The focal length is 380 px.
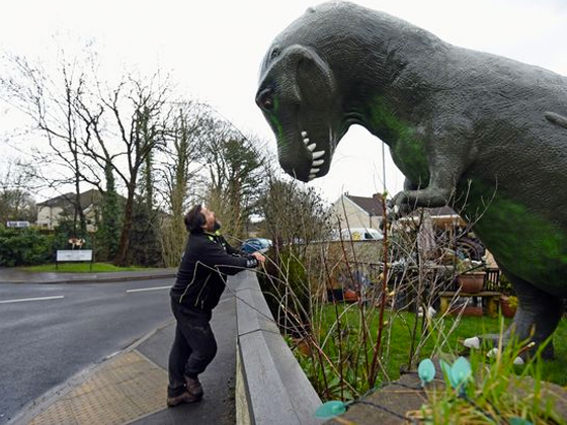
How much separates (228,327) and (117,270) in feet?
45.4

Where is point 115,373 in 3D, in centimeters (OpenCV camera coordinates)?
(-194, 187, 439)

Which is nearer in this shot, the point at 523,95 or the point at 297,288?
the point at 523,95

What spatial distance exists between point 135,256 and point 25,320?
51.9ft

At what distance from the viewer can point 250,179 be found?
24.0 metres

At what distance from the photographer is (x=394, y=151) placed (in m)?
1.89

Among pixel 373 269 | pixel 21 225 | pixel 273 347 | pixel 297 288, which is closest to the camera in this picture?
pixel 273 347

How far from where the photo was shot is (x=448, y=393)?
70 centimetres

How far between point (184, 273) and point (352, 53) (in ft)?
7.69

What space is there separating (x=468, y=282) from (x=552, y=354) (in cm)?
322

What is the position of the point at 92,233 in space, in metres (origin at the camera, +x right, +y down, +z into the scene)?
(-11.40, 1.24, 22.56)

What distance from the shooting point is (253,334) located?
2.44 meters

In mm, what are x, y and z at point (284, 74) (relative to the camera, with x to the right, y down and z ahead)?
(1, -632, 1754)

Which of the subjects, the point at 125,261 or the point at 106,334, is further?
the point at 125,261

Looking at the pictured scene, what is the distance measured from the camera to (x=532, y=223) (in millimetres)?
1643

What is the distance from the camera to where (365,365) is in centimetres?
235

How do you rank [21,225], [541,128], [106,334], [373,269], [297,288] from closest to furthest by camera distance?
[541,128]
[373,269]
[297,288]
[106,334]
[21,225]

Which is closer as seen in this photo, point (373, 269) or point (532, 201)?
point (532, 201)

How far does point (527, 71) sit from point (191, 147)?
21.5 metres

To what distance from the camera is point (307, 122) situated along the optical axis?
1830mm

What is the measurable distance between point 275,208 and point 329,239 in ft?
7.99

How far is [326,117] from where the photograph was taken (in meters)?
1.83

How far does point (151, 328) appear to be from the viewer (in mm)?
6939
